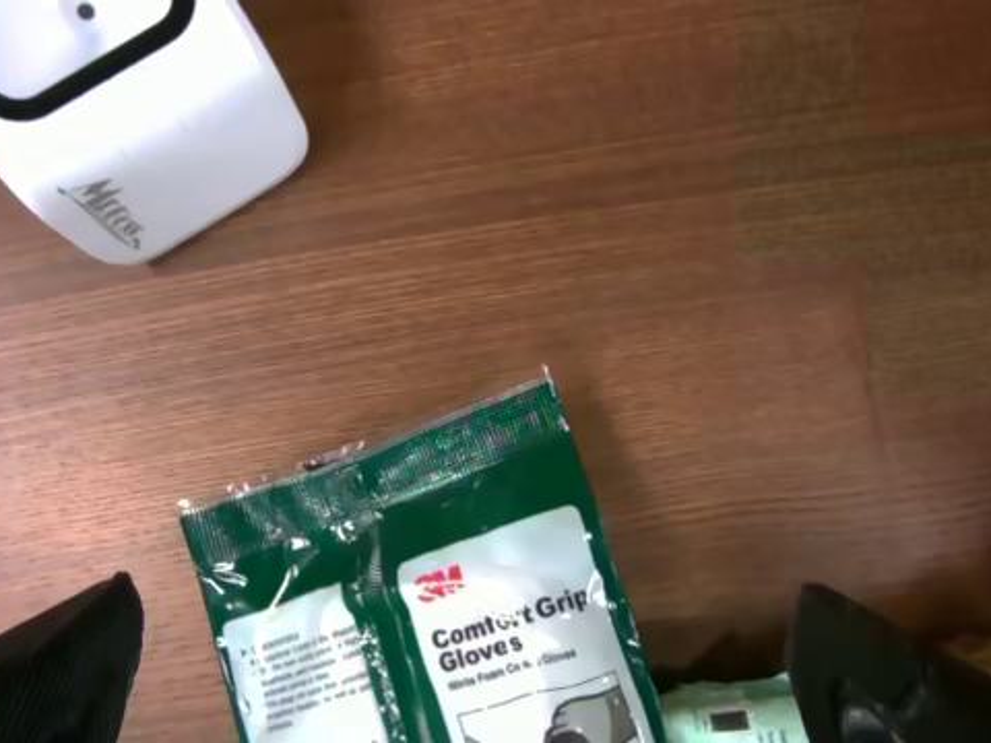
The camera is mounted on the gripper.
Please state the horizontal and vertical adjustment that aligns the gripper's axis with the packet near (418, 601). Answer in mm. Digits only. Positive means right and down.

-15, 80

